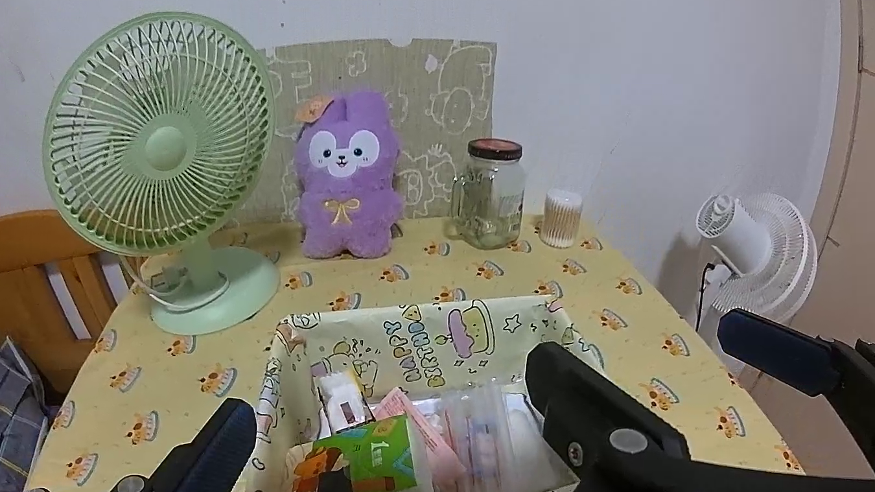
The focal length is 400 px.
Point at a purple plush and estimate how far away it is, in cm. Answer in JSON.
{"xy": [347, 152], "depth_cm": 47.8}
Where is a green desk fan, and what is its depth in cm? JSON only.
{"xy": [159, 123], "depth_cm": 24.3}
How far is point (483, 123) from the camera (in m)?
0.56
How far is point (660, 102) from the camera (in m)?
0.57
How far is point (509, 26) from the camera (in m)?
0.48
